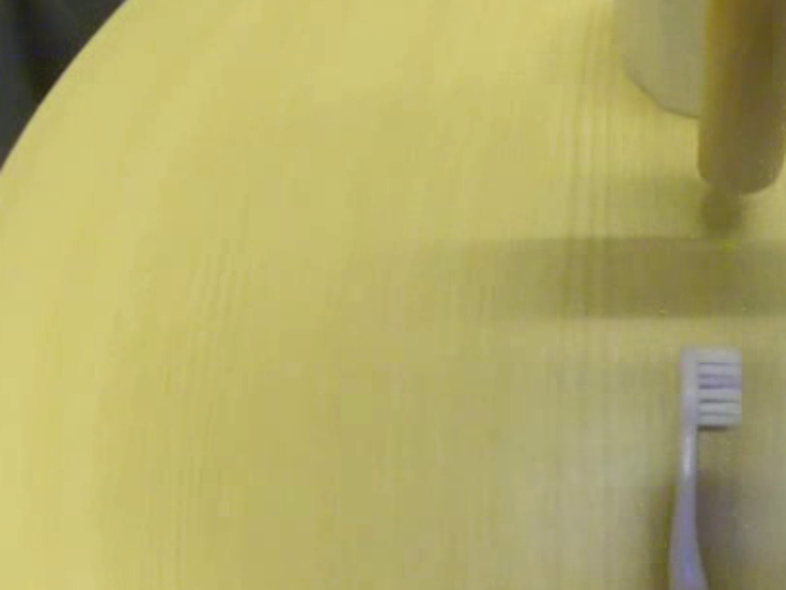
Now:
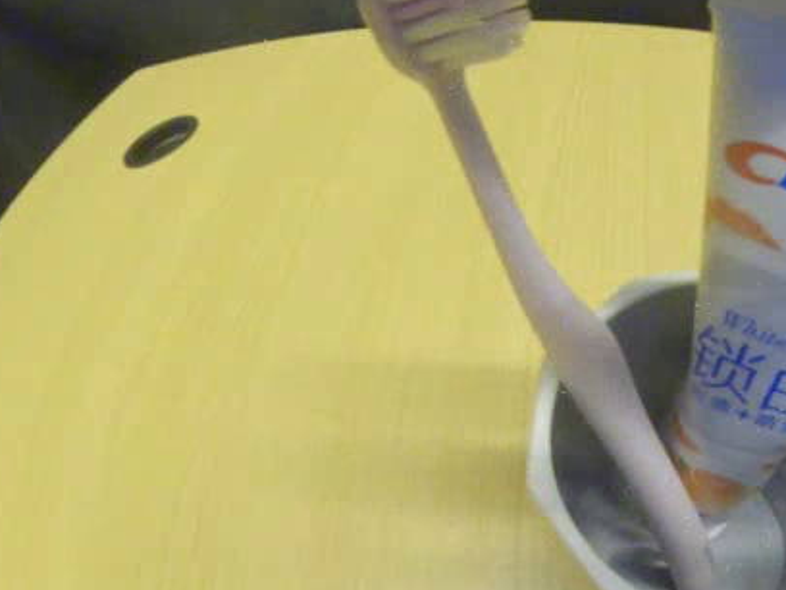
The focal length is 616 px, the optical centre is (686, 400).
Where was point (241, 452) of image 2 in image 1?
[338, 43]
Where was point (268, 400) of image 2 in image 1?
[366, 11]
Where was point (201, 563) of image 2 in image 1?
[284, 119]
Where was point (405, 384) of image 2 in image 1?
out of view
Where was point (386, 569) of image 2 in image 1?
[458, 76]
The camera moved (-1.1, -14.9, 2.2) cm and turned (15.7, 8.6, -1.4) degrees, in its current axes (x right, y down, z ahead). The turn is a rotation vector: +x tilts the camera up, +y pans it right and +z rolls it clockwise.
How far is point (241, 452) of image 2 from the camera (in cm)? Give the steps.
Match in image 1: (338, 43)
Lens distortion: too large to triangulate
Depth by eye ≈ 19.1 cm
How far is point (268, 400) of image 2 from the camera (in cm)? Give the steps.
Match in image 1: (366, 11)
Lens distortion: too large to triangulate
Depth by eye ≈ 20.3 cm
